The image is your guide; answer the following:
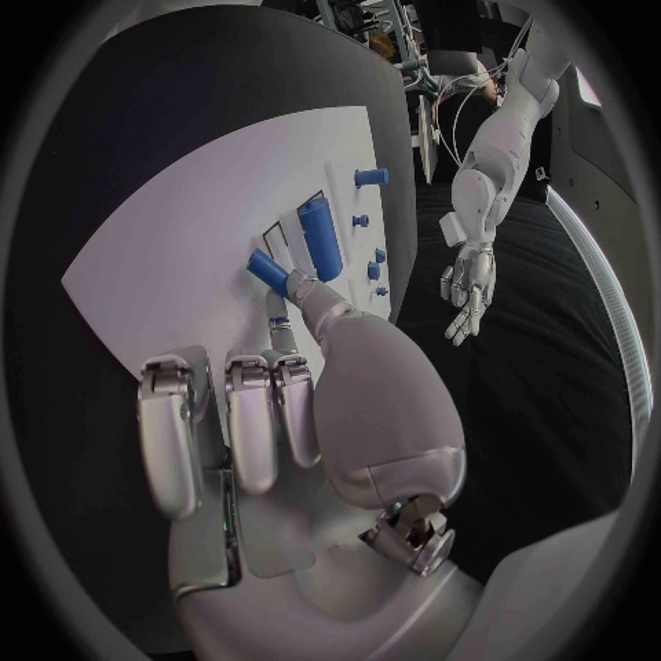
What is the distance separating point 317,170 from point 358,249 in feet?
0.388

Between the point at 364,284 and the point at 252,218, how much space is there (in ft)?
0.697

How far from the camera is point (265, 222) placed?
0.137 metres

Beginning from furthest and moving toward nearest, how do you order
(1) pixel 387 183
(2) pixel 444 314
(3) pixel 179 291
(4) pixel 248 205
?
(2) pixel 444 314 → (1) pixel 387 183 → (4) pixel 248 205 → (3) pixel 179 291

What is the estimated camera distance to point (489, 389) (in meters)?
0.608

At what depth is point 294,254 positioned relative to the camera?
6.34 inches

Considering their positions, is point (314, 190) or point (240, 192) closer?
point (240, 192)

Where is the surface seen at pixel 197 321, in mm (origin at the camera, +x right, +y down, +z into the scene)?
(-88, -5, 108)

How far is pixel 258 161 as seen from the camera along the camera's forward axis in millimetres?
118

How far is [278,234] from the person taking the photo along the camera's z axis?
14.1cm

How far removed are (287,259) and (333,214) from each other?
0.091 metres

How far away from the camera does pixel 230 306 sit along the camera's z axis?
0.127 m

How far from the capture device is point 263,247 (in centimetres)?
14.1

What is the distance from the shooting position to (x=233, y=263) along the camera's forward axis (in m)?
0.123

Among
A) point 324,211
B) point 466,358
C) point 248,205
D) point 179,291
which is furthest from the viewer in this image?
point 466,358

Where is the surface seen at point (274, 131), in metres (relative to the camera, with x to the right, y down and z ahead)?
(-0.045, -0.138, 0.121)

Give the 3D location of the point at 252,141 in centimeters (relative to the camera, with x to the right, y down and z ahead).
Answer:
(-5.8, -11.9, 11.0)

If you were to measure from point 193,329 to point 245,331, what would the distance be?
0.043 meters

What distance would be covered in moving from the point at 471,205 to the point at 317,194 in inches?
11.41

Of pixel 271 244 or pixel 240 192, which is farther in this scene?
pixel 271 244

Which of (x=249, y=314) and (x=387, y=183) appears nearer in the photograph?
(x=249, y=314)

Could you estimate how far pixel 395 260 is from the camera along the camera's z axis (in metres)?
0.470

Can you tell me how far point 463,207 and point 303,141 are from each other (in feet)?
0.965
